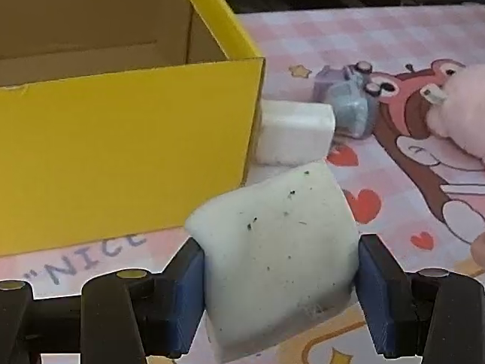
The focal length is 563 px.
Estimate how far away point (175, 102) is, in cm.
27.6
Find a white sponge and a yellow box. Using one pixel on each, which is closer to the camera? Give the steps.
White sponge: pixel (279, 260), depth ≈ 14.6 cm
Yellow box: pixel (23, 151), depth ≈ 25.4 cm
Depths: 14.6 < 25.4
Closer to the camera: white sponge
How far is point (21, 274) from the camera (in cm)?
28.6
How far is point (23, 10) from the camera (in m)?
0.417
